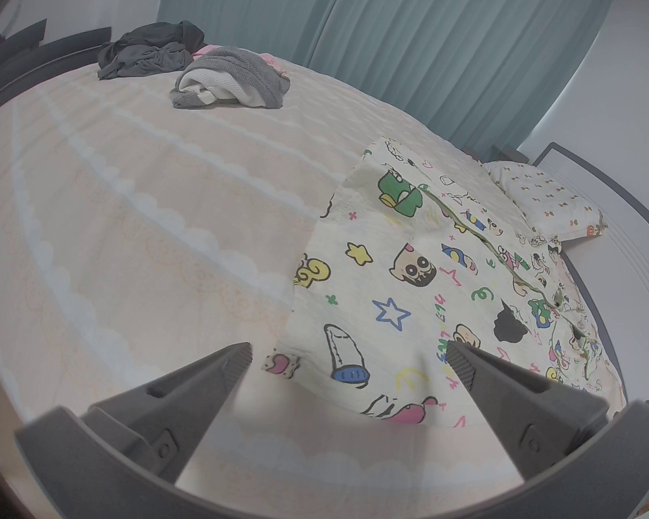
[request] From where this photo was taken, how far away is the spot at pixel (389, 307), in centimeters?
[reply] 13.4 cm.
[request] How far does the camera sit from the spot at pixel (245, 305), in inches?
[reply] 4.2 in.
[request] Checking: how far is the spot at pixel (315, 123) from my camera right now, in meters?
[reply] 0.306 m.
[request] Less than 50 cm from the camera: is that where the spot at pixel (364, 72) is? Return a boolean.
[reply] False
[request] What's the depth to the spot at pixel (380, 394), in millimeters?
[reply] 94 mm.
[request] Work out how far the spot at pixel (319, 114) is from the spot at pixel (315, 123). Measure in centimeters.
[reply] 7.3 cm.
